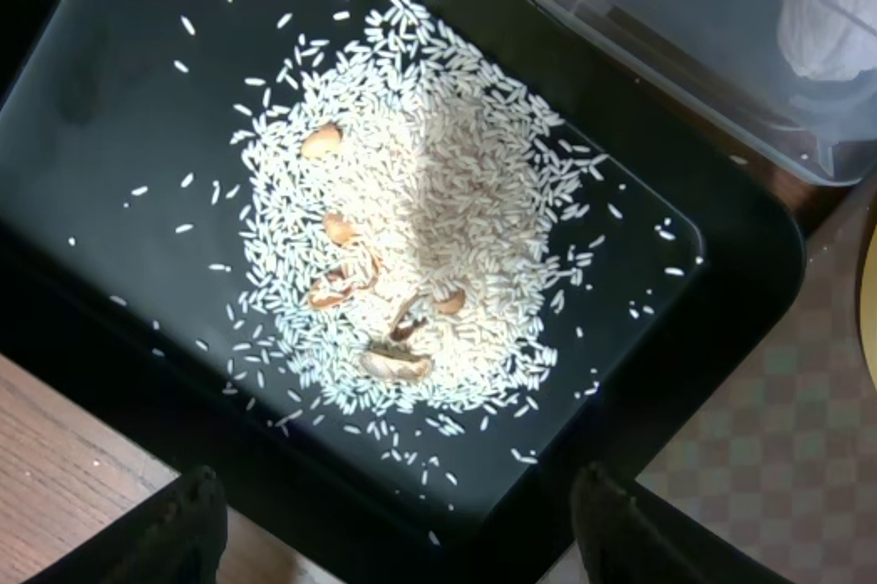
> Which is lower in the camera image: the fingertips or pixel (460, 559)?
Pixel (460, 559).
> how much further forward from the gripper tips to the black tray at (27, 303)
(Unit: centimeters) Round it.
11 cm.
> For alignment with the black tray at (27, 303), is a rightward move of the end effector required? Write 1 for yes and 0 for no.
0
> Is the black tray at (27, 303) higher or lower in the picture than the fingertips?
Higher.
